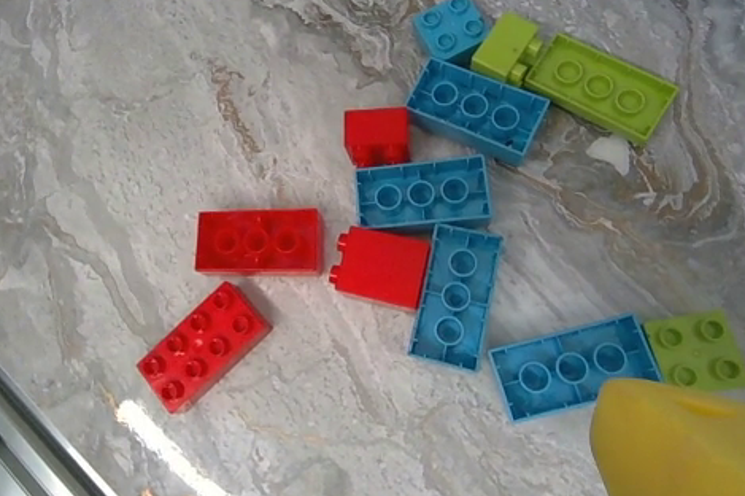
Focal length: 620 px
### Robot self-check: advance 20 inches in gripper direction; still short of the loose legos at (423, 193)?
No

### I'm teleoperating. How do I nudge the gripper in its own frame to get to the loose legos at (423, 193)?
Right 2.8 inches / down 2.6 inches / forward 8.2 inches

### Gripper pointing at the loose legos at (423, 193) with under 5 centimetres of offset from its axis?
No

